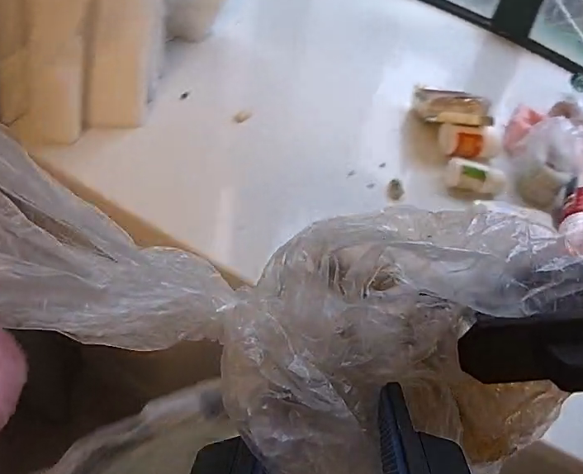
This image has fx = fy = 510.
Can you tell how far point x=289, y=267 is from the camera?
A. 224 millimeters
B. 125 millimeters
B.
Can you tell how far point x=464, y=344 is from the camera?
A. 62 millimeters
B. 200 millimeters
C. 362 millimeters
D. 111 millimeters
D.
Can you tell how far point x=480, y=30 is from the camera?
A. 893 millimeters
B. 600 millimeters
A.
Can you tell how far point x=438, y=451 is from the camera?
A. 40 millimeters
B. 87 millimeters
B.
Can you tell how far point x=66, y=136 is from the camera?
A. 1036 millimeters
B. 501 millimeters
B.
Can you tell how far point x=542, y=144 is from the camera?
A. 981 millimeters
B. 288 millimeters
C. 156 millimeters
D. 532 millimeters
D.
